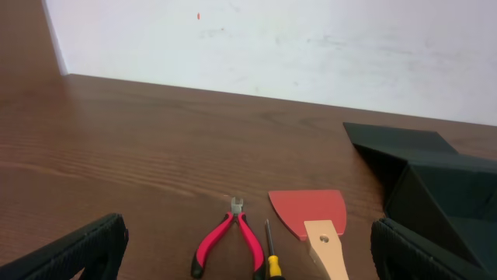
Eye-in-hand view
<question>I'd like the distance from the camera to the yellow-handled screwdriver located at (274, 266).
A. 46.5 centimetres
B. 88.1 centimetres
C. 24.5 centimetres</question>
<answer>C</answer>
<question>Report fingertip-to-orange scraper located at (311, 214) range.
A. 3.1 centimetres
B. 11.7 centimetres
C. 22.8 centimetres
D. 6.0 centimetres</question>
<answer>C</answer>
<question>Could you tell me how far to the left or right the yellow-handled screwdriver located at (274, 266) is from the fingers?
A. 2.4 centimetres to the right
B. 2.4 centimetres to the left</question>
<answer>A</answer>
